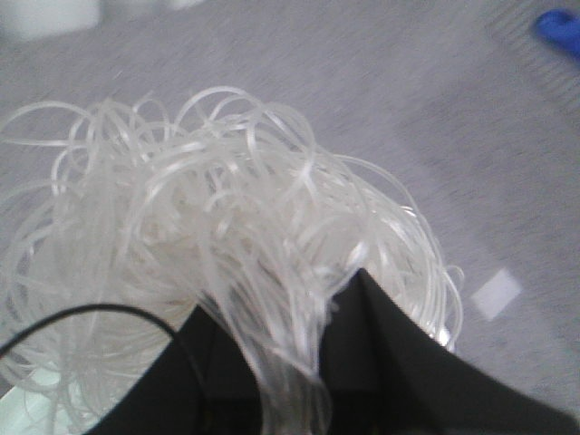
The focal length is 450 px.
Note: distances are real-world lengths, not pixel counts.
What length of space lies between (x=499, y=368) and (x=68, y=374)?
38.2 cm

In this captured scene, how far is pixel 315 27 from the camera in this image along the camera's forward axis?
572 millimetres

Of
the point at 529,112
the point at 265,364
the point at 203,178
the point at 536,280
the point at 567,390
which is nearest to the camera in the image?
the point at 265,364

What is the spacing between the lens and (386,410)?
7.9cm

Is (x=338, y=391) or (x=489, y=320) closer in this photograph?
(x=338, y=391)

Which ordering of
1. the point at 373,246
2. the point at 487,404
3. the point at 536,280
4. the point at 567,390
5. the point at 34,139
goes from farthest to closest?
the point at 536,280 → the point at 567,390 → the point at 34,139 → the point at 373,246 → the point at 487,404

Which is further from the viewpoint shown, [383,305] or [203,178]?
[203,178]

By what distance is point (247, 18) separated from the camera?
0.539 meters

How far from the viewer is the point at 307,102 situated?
510mm

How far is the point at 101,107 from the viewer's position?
410 millimetres

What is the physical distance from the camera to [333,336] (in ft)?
0.305

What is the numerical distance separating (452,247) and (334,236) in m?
0.389

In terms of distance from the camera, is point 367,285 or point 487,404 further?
point 367,285

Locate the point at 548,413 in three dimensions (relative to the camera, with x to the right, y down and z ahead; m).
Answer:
(0.037, 0.030, 0.064)

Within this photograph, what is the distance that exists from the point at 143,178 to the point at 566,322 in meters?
0.489

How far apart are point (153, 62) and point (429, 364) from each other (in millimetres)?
454

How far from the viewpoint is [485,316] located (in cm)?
44.8

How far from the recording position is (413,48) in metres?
0.619

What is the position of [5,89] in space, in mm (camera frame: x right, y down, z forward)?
(-250, -97, 397)

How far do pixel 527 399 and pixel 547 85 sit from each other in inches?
29.17

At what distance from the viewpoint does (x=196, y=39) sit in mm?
497

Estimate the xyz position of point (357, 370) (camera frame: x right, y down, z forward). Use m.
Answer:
(0.013, 0.032, 0.085)

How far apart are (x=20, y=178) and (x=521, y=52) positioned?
0.703 metres
